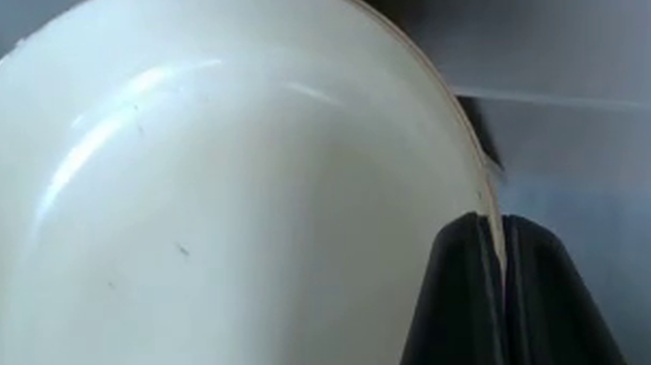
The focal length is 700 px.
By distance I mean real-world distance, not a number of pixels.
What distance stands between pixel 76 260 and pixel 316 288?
63 mm

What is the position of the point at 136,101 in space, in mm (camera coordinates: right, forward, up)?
(-46, 189, 19)

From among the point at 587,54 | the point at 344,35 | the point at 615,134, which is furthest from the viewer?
the point at 615,134

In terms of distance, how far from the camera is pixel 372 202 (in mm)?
163

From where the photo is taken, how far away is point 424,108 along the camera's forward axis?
149mm

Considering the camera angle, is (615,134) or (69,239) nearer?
(69,239)

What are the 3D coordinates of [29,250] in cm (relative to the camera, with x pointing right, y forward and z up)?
(-7.2, 18.9, -1.7)

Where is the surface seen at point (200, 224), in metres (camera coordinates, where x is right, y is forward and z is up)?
(-0.030, 0.182, -0.011)

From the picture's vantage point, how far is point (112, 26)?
18.1 centimetres

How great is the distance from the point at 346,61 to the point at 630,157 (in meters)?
0.690

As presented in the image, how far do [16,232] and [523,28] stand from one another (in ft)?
1.535

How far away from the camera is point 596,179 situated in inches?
30.58

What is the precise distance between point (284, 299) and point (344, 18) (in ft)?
0.216

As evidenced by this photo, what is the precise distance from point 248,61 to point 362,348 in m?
0.073

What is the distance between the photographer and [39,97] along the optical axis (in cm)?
18.6

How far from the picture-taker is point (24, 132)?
0.614 ft

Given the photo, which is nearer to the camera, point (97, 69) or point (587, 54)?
point (97, 69)

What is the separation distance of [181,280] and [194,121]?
1.55 inches

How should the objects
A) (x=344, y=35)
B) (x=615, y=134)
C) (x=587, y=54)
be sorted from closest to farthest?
1. (x=344, y=35)
2. (x=587, y=54)
3. (x=615, y=134)

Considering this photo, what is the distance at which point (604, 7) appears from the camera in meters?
0.539

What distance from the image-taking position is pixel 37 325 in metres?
0.184

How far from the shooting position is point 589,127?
79.1 cm
